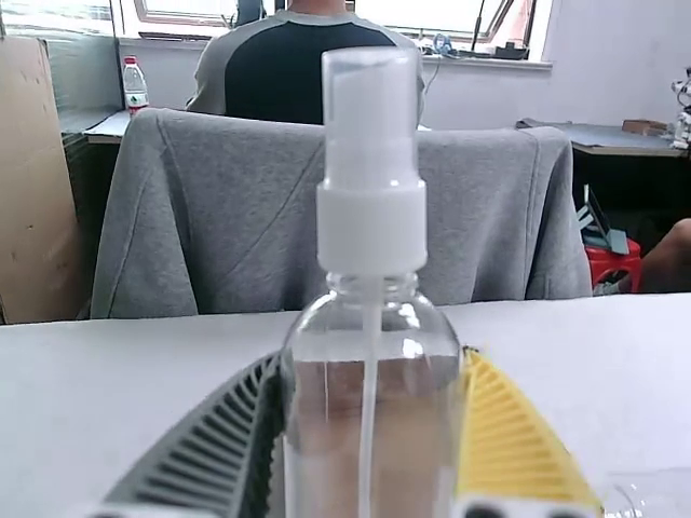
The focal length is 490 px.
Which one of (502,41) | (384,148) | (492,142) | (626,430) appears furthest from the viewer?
(502,41)

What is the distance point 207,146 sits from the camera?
467 mm

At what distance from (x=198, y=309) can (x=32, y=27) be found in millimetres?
1128

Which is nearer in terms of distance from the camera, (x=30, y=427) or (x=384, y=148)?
(x=384, y=148)

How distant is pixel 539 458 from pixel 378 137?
0.210ft

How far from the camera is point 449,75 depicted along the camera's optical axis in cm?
231.3

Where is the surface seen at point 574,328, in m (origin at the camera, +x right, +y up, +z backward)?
(0.227, -0.068, -0.489)

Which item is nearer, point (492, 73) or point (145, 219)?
point (145, 219)

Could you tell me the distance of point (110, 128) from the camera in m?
1.459

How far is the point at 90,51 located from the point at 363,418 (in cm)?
181.9

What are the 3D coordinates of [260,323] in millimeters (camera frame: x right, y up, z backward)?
(-91, -65, -508)

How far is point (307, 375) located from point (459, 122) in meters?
2.464

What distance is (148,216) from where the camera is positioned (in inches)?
19.16

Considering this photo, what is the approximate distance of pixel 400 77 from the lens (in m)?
0.090

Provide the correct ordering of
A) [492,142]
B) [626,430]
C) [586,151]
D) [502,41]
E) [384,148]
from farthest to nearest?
1. [502,41]
2. [586,151]
3. [492,142]
4. [626,430]
5. [384,148]

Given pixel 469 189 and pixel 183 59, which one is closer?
pixel 469 189

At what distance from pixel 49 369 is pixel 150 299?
0.114 meters

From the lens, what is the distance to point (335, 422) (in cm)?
10.6

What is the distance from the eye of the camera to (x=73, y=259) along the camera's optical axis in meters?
1.218

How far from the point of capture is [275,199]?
1.637ft

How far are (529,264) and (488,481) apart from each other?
1.700 ft

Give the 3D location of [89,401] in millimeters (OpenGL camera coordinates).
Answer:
(-211, -115, -400)

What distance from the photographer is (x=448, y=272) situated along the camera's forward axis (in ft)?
1.827
